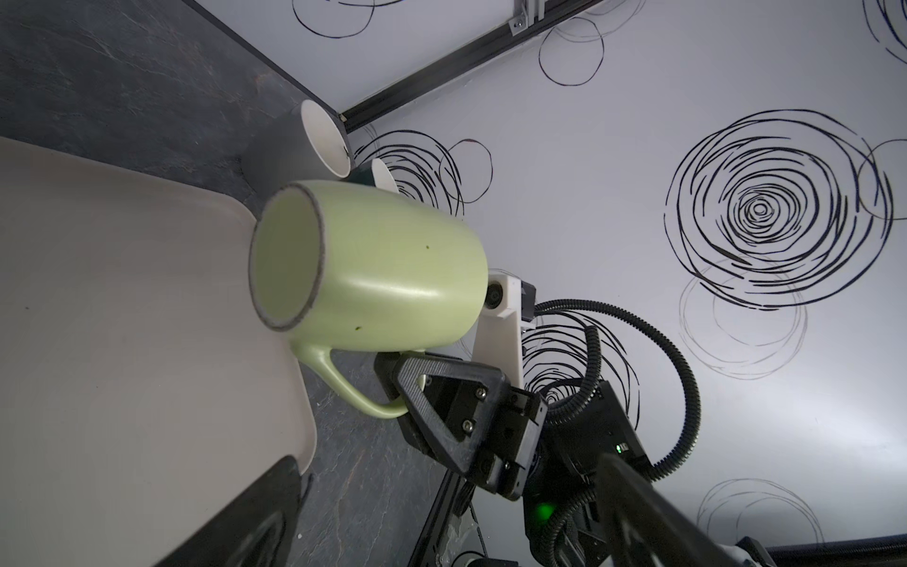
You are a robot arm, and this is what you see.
<question>offset fingertips→the glossy glazed green mug at (370, 268), gripper frame, all three axes
(in cm) Leave out the unit. Positive means left and down and forward.</question>
<answer>[3.2, -3.8, 5.2]</answer>
